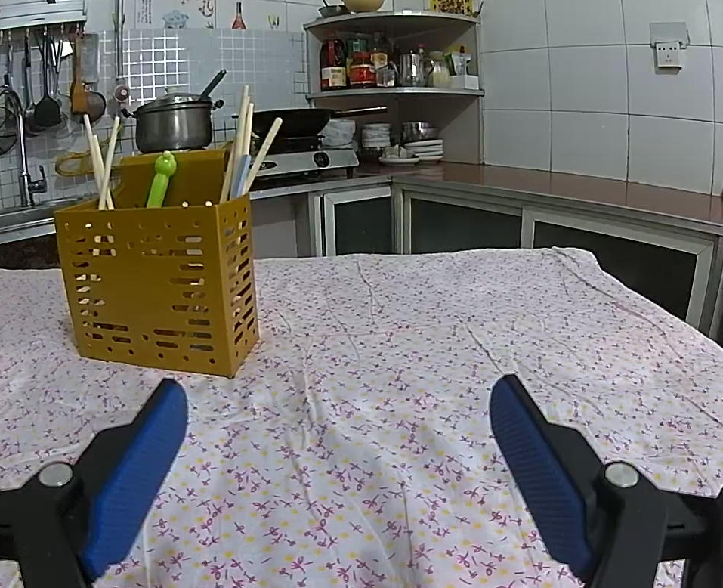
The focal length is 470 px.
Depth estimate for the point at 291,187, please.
Looks like 129.3 cm.
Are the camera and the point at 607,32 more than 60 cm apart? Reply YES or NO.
YES
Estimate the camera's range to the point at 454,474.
It's about 23.8 cm away.
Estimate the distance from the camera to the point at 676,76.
Its depth is about 114.7 cm.
